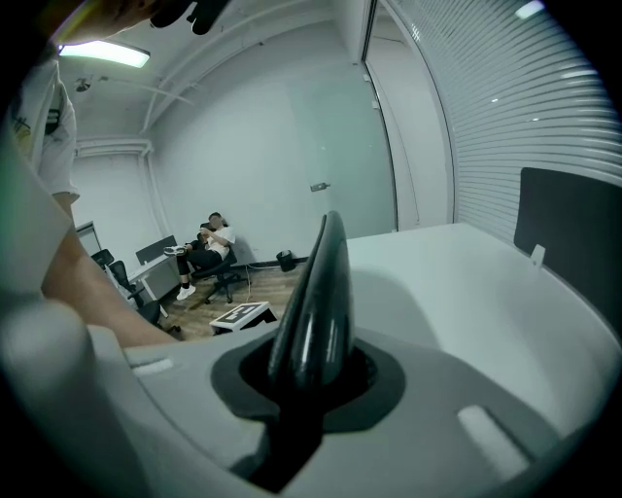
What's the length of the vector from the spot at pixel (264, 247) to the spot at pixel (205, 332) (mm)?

About 1364 millimeters, straight-line.

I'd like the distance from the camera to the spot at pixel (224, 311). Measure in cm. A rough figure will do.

The spot at pixel (224, 311) sits about 149 centimeters away.

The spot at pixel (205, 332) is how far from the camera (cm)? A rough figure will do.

Looks like 121 centimeters.

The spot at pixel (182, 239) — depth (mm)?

I'd estimate 2478 millimeters.

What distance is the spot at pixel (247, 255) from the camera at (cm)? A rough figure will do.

230 centimeters, roughly.

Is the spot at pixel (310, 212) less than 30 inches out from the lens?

nope

